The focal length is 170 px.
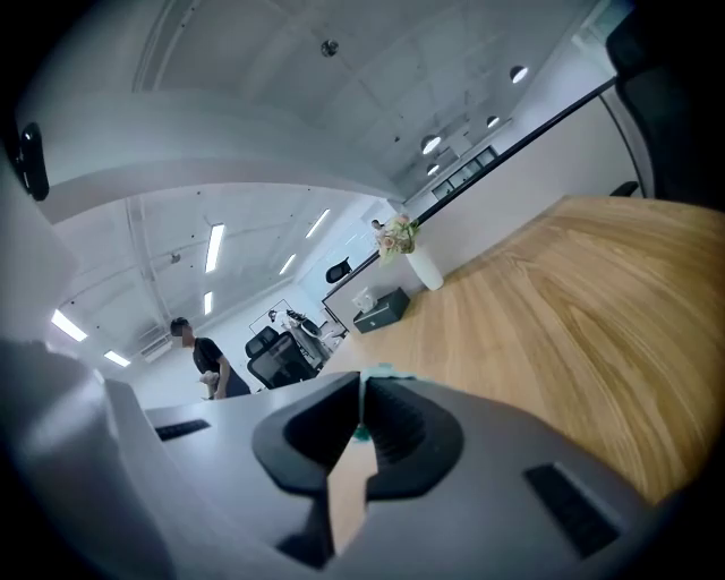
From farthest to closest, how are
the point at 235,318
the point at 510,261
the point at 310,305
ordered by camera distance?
1. the point at 310,305
2. the point at 235,318
3. the point at 510,261

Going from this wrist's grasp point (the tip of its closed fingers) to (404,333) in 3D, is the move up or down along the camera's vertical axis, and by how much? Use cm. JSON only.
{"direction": "down", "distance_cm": 9.3}

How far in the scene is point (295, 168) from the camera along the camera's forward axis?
1.379 m

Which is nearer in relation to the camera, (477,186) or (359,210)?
(477,186)

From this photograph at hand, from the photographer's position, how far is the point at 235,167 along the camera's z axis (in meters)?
0.904

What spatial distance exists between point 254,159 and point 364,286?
4.193 feet

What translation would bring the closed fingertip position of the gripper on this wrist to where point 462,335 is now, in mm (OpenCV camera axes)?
(221, 52, 219)

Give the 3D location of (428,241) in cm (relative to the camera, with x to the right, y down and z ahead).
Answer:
(26.2, -17.6, 63.6)

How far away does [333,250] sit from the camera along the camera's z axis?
5.481 m

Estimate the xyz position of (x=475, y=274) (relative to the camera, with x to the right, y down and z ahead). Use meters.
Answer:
(0.365, -0.038, 0.492)

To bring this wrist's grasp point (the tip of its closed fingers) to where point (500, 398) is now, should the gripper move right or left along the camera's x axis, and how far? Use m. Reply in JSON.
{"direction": "right", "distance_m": 0.189}

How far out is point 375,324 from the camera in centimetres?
69.8

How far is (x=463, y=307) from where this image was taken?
40.5 cm

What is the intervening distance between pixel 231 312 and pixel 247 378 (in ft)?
6.558

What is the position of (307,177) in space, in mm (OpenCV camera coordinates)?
(-594, -1194, 1636)

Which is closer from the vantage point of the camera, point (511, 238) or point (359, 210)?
point (511, 238)

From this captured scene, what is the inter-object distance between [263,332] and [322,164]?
198.9cm

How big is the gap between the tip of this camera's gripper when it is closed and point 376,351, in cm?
46.5

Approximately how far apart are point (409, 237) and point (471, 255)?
10.58 inches

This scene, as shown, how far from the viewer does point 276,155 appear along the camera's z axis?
1222 millimetres

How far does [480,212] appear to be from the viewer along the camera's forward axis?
517 millimetres

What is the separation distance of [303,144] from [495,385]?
2.536 metres

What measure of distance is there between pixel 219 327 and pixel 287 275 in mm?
2779

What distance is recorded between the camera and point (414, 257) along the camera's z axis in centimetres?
61.5

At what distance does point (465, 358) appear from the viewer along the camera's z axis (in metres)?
0.271

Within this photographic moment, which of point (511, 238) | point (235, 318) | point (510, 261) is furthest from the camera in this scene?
point (235, 318)

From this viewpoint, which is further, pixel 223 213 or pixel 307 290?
pixel 307 290
